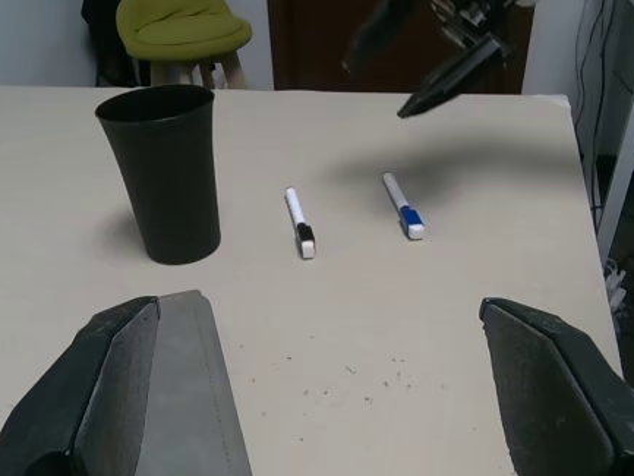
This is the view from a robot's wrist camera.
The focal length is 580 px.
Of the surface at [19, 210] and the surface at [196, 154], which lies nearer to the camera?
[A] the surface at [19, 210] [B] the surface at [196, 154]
[B]
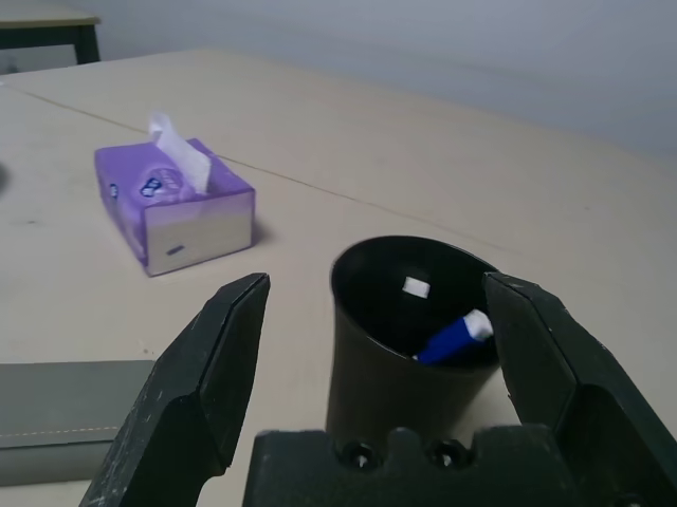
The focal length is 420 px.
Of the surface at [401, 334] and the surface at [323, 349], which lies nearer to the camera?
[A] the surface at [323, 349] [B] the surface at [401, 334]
[B]
